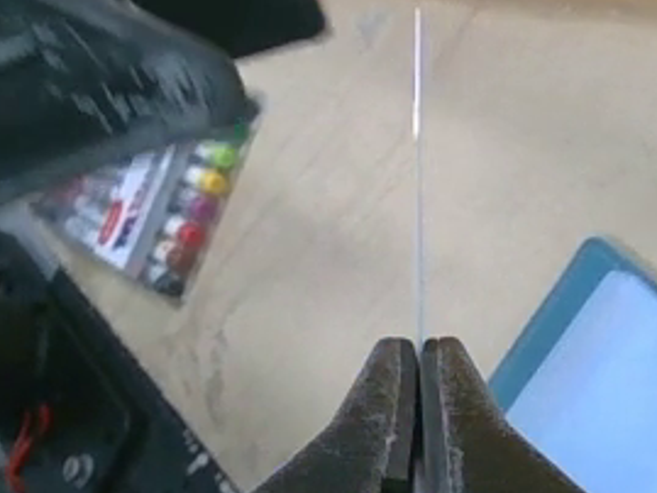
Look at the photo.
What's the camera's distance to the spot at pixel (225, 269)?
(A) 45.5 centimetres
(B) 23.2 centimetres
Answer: (A) 45.5 centimetres
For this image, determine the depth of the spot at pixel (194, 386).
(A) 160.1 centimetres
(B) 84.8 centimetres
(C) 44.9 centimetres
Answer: (C) 44.9 centimetres
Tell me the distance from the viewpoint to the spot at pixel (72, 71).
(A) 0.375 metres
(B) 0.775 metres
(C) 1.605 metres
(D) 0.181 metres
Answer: (D) 0.181 metres
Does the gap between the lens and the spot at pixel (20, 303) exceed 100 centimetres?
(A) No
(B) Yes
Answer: (A) No
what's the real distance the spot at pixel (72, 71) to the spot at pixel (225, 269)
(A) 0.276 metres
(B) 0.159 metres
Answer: (A) 0.276 metres
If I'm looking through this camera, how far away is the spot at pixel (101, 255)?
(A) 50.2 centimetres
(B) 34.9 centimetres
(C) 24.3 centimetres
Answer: (A) 50.2 centimetres
